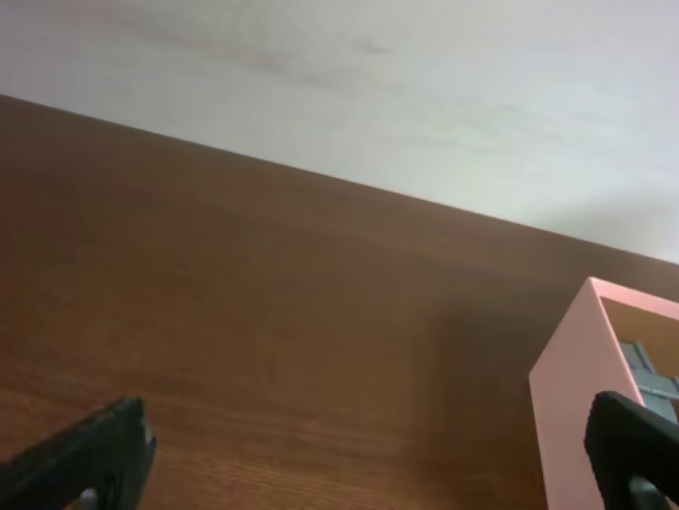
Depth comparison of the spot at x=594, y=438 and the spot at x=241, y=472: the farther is the spot at x=241, y=472.
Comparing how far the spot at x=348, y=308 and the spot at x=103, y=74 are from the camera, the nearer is the spot at x=348, y=308.
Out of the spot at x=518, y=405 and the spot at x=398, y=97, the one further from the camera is the spot at x=398, y=97.
